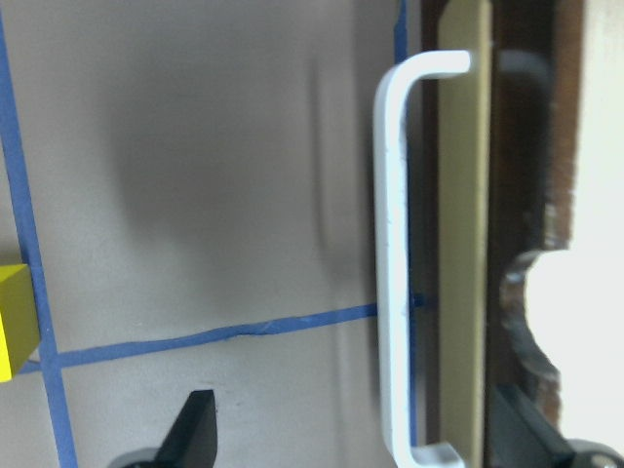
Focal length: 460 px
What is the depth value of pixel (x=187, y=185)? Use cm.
It's roughly 28.1 cm from the lens.
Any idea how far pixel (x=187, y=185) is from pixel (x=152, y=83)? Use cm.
approx 6.2 cm
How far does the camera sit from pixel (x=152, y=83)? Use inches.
I'd say 10.3 in.
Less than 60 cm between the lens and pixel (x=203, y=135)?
yes
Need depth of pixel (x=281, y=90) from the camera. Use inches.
I'd estimate 11.3 in.
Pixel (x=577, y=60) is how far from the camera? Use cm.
It's about 21.0 cm away.
